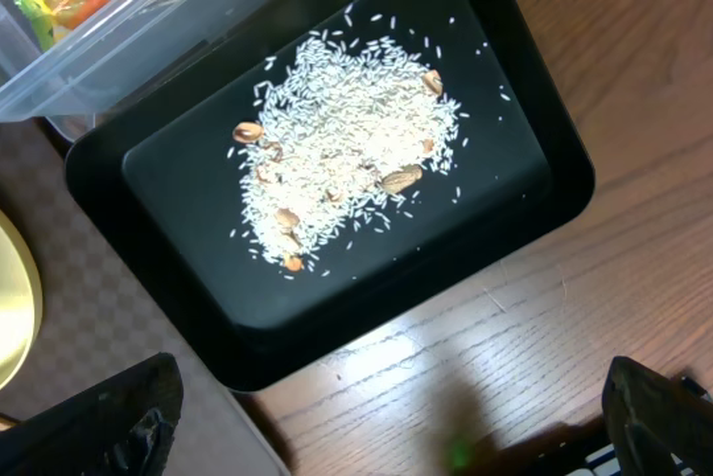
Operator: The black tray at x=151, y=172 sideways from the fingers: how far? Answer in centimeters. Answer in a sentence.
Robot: Compared with the fingertips, the black tray sits off to the side by 15.9 centimetres to the left.
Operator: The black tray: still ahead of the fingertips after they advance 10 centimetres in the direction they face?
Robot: Yes
